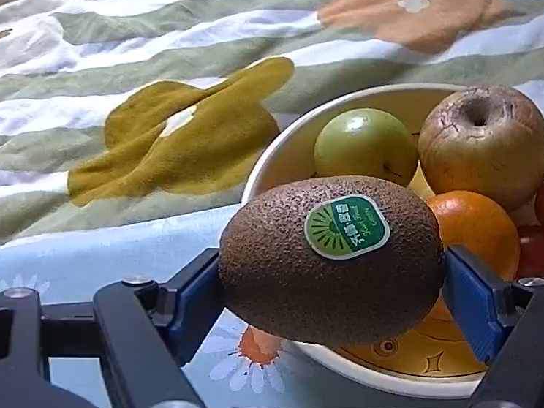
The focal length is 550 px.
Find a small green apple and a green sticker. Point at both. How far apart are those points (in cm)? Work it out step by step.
Small green apple: pixel (366, 140), depth ~ 28.6 cm
Green sticker: pixel (346, 227), depth ~ 13.0 cm
Gap in the image plane ~ 2.3 cm
Depth gap = 28.6 - 13.0 = 15.6 cm
Straight-line distance = sqrt(gap in the image plane**2 + depth gap**2) = sqrt(2.3**2 + 15.6**2) = 15.8 cm
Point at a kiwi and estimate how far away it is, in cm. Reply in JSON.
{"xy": [314, 266], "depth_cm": 12.7}
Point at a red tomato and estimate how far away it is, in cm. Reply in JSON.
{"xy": [541, 249], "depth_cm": 25.5}
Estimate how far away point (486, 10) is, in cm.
81.3
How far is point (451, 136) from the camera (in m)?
0.273
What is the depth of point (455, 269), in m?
0.130
